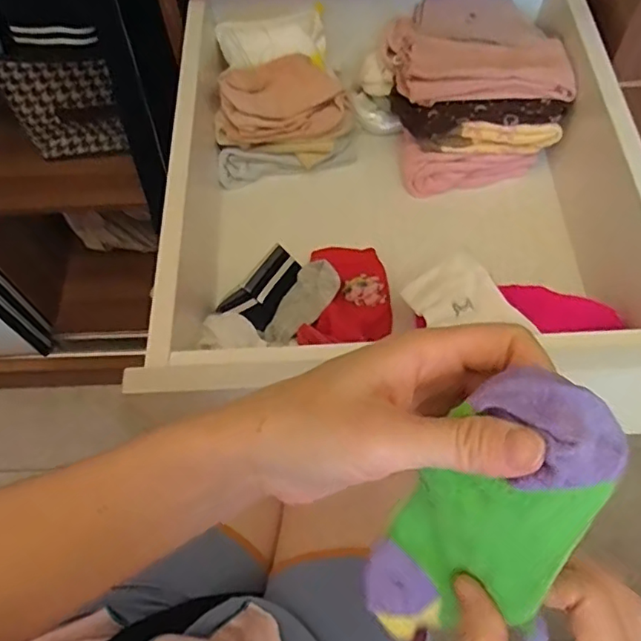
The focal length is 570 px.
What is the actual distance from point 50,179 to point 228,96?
492 mm

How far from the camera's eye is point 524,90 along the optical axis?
57.0 cm

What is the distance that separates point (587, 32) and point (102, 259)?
1.071m

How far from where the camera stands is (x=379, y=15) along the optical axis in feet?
2.139

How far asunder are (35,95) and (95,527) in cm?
78.5

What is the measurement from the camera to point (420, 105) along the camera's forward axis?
1.878ft

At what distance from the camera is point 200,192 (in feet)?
2.079

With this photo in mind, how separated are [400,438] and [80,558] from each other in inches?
6.42

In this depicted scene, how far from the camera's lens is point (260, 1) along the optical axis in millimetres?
624

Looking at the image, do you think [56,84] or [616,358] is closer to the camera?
[616,358]

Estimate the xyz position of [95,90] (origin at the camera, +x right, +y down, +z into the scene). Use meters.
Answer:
(-0.329, -0.336, 0.831)

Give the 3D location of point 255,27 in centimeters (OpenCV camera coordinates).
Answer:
(-7.2, -32.8, 63.5)

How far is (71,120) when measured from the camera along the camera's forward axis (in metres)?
0.875

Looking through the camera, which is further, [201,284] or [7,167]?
[7,167]

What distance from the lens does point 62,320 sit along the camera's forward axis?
134.0 centimetres

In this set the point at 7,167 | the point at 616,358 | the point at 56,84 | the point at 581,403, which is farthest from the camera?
the point at 7,167

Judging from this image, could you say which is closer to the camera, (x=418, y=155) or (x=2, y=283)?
(x=418, y=155)

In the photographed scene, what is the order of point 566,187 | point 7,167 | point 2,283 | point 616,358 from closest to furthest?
1. point 616,358
2. point 566,187
3. point 7,167
4. point 2,283

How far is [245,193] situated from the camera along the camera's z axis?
649 mm

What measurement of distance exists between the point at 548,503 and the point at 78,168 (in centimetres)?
93.5

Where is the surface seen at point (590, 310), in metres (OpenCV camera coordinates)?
(0.233, -0.009, 0.492)

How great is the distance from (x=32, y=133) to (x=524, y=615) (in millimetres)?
943

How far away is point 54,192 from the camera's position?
931 mm
